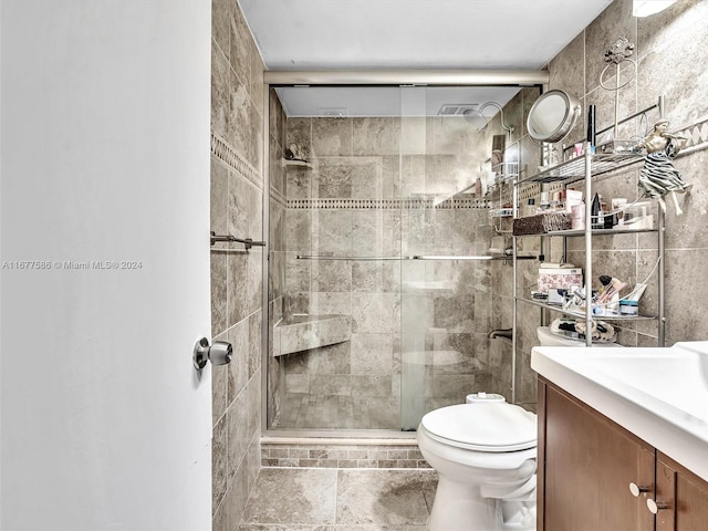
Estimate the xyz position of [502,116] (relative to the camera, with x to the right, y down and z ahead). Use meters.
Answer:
(0.86, -0.86, 2.37)

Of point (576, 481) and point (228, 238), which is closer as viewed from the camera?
point (576, 481)

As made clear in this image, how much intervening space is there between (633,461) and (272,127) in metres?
2.20

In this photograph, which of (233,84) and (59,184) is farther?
(233,84)

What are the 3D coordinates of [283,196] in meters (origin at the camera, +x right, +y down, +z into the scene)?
(-0.41, -0.41, 2.42)

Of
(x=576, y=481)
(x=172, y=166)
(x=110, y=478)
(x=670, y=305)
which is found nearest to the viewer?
(x=110, y=478)

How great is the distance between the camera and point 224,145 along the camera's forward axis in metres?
1.55

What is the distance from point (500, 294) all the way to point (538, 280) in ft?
1.21

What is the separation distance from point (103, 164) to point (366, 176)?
2.06m

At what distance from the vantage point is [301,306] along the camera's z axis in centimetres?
248

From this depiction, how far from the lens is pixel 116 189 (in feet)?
1.50

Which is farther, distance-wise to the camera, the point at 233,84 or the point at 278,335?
the point at 278,335

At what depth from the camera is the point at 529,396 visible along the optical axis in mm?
2178

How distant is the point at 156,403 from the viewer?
546 millimetres

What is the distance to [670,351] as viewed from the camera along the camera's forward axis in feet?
3.76

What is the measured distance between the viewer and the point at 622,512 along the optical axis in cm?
81

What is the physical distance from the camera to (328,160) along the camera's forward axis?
2.44 meters

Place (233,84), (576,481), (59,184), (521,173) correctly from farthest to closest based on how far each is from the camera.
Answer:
(521,173)
(233,84)
(576,481)
(59,184)

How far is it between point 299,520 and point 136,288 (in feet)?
5.56

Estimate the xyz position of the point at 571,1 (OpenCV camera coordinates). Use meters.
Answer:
(0.93, -1.13, 1.75)

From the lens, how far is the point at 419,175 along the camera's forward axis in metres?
2.38

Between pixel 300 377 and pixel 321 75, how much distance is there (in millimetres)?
1765

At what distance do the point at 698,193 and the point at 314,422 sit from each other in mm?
2071
